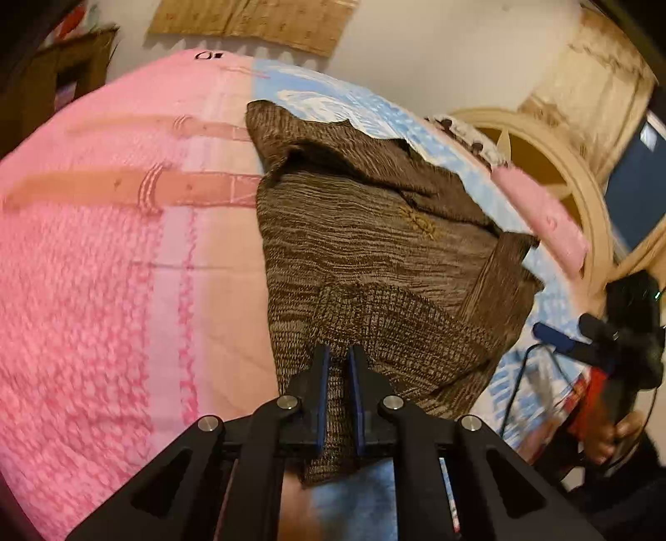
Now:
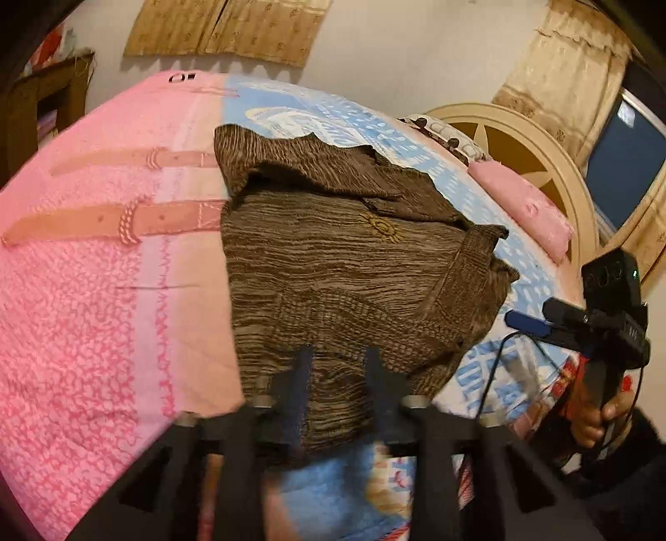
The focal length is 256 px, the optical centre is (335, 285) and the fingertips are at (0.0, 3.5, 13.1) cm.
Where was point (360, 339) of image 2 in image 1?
[410, 341]
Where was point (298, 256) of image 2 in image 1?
[341, 245]
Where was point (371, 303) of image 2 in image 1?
[425, 301]
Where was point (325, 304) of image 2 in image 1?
[373, 305]
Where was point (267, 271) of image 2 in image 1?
[310, 258]
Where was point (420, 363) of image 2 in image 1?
[465, 370]
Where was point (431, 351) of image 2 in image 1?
[475, 358]
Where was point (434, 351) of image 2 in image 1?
[478, 358]
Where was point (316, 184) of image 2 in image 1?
[357, 170]
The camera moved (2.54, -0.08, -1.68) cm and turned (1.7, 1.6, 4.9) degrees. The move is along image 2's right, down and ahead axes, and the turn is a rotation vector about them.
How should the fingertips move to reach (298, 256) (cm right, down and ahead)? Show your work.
Match in image 1: (341, 245)
Lens distortion: small
Without the rotation = (341, 245) rotated by (-1.7, -1.6, -4.9) degrees = (331, 253)
Disparity in x = 331 - 298 = 33 px
Pixels from centre = 331 - 335 = -4 px
Depth = (focal length * move right - pixels from centre * move ahead) / disparity = (256 * 2.54 - (-4) * (-1.68)) / 33 = (650.24 - 6.72) / 33 = 643.52 / 33 = 19.5 cm
Right of the camera = (x - centre x) * depth / focal length = (298 - 335) * 19.5 / 256 = -2.8 cm
Down from the camera = (y - centre y) * depth / focal length = (256 - 285) * 19.5 / 256 = -2.2 cm
From the fingertips = (right, down, depth) - fingertips = (-2.8, -2.2, 19.5) - (0.0, 3.5, 13.1) = (-2.8, -5.7, 6.4) cm
Between the fingers? no
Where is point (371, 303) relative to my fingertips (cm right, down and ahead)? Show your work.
Match in image 1: (425, 301)
Lens distortion: small
Without the rotation = (425, 301) rotated by (-1.7, -1.6, -4.9) degrees = (419, 301)
Disparity in x = 419 - 371 = 48 px
Pixels from centre = 419 - 335 = 84 px
Depth = (focal length * move right - pixels from centre * move ahead) / disparity = (256 * 2.54 - 84 * (-1.68)) / 48 = (650.24 - (-141.12)) / 48 = 791.36 / 48 = 16.5 cm
Right of the camera = (x - centre x) * depth / focal length = (371 - 335) * 16.5 / 256 = 2.3 cm
Down from the camera = (y - centre y) * depth / focal length = (303 - 285) * 16.5 / 256 = 1.2 cm
From the fingertips = (right, down, depth) - fingertips = (2.3, 1.2, 16.5) - (0.0, 3.5, 13.1) = (2.3, -2.3, 3.4) cm
Between the fingers? no
